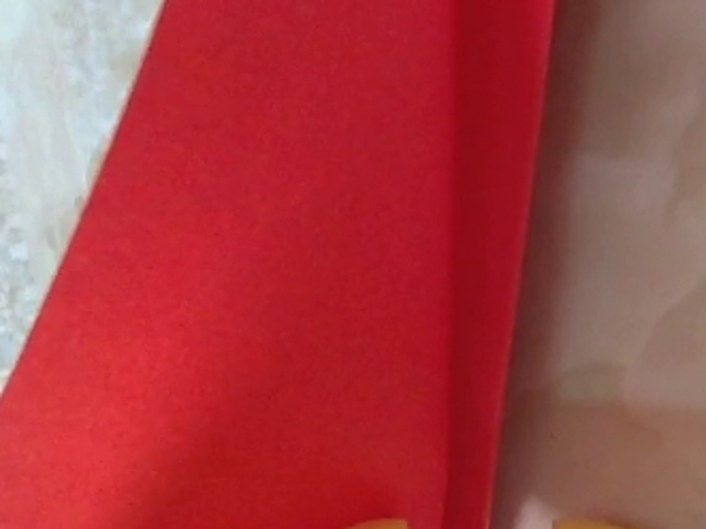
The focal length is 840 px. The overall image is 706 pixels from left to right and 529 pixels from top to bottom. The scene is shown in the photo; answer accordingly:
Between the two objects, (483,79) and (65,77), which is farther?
(65,77)

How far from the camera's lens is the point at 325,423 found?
88 mm

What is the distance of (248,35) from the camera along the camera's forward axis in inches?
2.99

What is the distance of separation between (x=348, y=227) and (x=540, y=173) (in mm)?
22

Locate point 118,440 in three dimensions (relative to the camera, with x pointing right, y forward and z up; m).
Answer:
(-0.021, 0.081, -0.016)

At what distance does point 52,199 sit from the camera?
0.811ft

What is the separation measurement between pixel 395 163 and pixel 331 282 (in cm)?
1.3

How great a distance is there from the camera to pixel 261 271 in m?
0.082

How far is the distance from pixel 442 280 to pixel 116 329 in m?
0.033

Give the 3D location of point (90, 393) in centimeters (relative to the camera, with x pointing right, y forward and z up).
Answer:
(-2.3, 8.0, -1.2)

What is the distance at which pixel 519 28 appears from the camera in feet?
0.265

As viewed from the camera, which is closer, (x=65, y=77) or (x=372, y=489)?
(x=372, y=489)

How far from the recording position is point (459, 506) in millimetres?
104

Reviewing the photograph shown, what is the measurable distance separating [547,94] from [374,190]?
0.068 feet

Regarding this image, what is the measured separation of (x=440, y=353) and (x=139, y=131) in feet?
0.127

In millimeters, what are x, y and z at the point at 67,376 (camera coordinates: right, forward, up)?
(-25, 79, -10)

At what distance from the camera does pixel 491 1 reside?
81 millimetres

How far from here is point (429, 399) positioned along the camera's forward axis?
0.093 meters

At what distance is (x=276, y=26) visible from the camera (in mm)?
76

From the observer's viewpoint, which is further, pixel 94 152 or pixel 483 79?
pixel 94 152

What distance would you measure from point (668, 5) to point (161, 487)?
0.213ft
